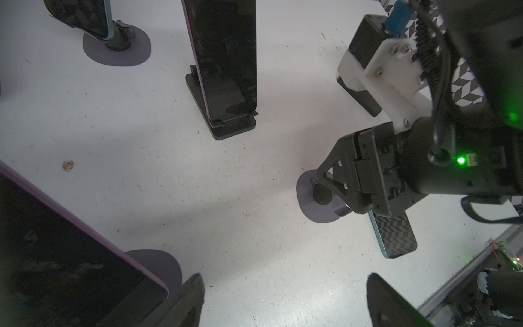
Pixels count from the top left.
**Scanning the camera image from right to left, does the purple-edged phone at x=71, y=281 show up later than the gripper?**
Yes

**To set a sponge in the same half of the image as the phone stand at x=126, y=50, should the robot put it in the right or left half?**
Left

